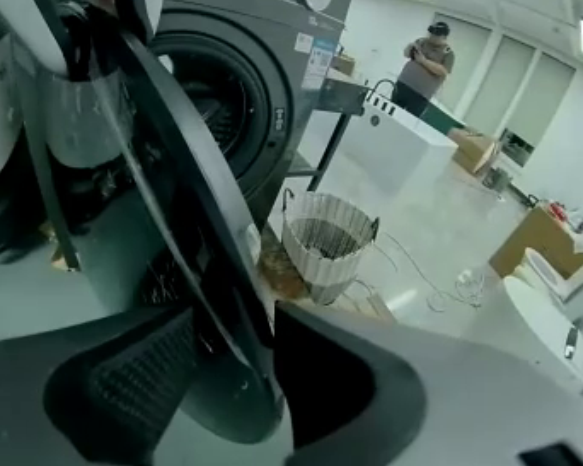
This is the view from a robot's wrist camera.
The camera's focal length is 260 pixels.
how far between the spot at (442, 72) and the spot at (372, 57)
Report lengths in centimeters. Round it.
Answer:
321cm
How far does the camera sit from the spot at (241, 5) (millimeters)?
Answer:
327mm
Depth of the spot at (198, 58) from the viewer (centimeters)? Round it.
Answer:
38cm
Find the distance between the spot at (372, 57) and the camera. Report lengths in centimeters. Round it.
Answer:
515cm
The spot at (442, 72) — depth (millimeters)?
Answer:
2704mm
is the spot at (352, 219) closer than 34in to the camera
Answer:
No
